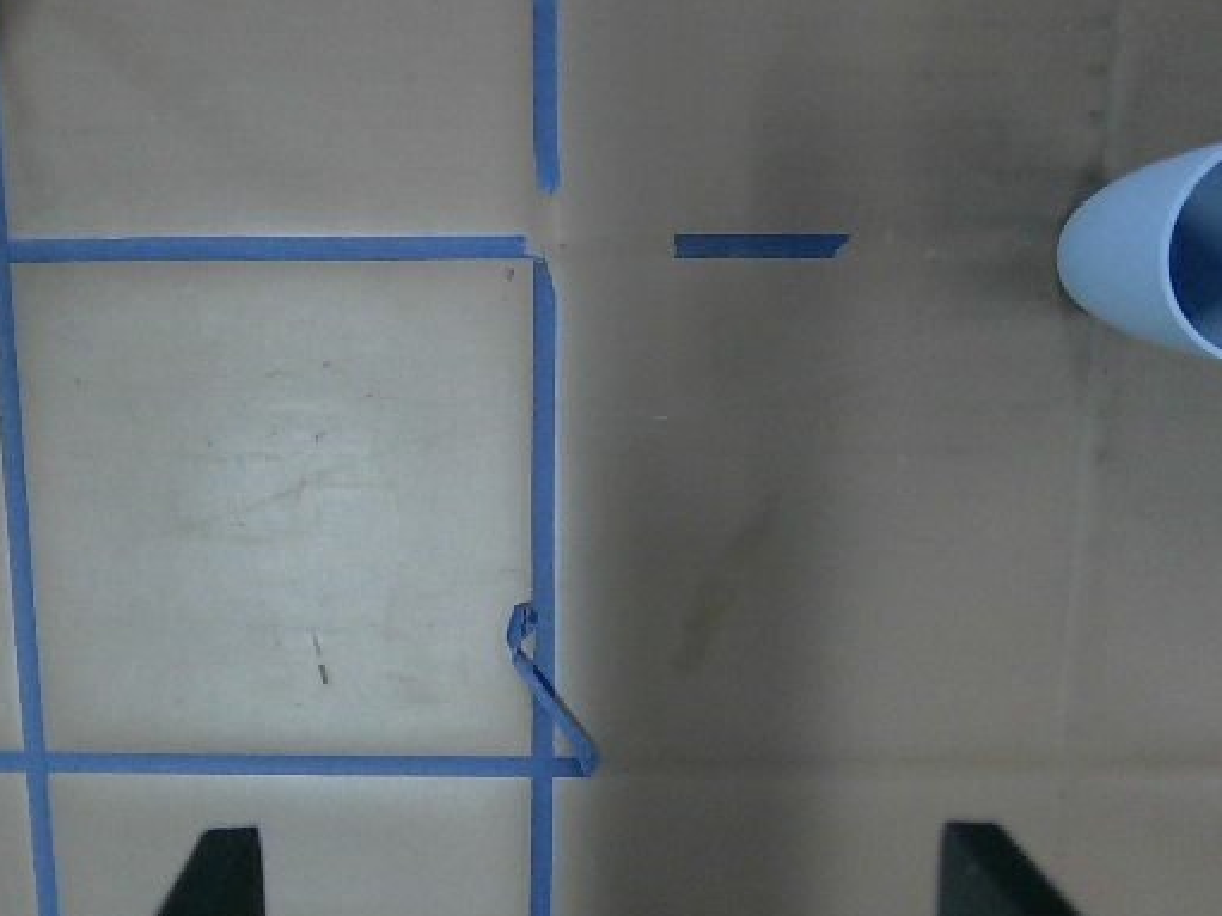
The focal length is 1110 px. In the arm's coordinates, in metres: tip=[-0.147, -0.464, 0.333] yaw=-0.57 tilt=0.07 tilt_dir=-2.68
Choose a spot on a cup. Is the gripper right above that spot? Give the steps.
Cup: at (1208, 292)
Going straight down, the gripper lands at: (573, 447)
Error right in the picture: about 0.256 m
Error up in the picture: about 0.066 m
Picture right, in the arm's axes = (cos(yaw), sin(yaw)) = (cos(-0.57), sin(-0.57)) = (0.842, -0.540)
Picture up, in the arm's axes = (-sin(yaw), cos(yaw)) = (0.540, 0.842)
Move = error right * picture right + error up * picture up = 0.256 * (0.842, -0.540) + 0.066 * (0.540, 0.842) = (0.251, -0.083) m
Target = tip + move = (-0.147, -0.464) + (0.251, -0.083) = (0.104, -0.547) m
Distance to move = sqrt(0.251^2 + (-0.083)^2) = 0.264 m
Lined up (within 0.02 m)? 0.264 >= 0.02, so no
